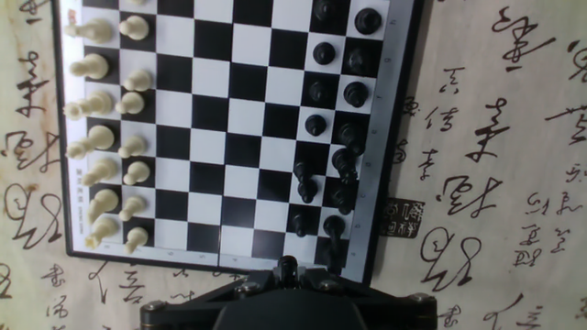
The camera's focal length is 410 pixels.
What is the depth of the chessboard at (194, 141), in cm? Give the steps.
Physical size ≈ 21.3 cm
Endpoints: (61, 141), (388, 141)
Size in pixels = 388 − 61 = 327 px
Distance = focal length × physical size ÷ size in pixels = 410 × 21.3 ÷ 327 = 26.7 cm
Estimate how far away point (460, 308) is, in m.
0.32
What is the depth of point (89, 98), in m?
0.25
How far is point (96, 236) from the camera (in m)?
0.27
